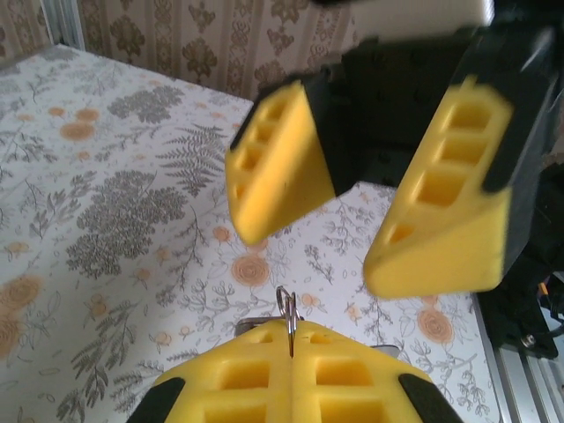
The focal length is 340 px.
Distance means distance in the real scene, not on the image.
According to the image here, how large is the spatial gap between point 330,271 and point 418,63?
0.929 feet

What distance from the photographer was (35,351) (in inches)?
10.34

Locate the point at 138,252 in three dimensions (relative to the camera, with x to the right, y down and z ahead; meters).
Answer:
(-0.147, 0.041, 0.344)

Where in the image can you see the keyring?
(288,310)

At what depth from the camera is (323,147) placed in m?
0.153

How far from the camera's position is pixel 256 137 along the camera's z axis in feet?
0.457

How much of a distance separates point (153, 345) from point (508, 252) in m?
0.276

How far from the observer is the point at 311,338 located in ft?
0.264

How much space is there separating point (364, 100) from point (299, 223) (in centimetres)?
28.3

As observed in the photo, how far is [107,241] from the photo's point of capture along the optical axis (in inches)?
13.57

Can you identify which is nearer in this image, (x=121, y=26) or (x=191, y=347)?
(x=191, y=347)

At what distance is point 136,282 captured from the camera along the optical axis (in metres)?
0.321

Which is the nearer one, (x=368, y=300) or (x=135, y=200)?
(x=368, y=300)

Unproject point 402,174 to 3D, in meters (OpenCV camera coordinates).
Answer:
(0.054, -0.017, 0.158)

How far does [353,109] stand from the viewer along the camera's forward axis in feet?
0.502

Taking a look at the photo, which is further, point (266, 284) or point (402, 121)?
point (266, 284)

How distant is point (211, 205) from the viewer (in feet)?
1.350

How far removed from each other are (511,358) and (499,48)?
36.6cm
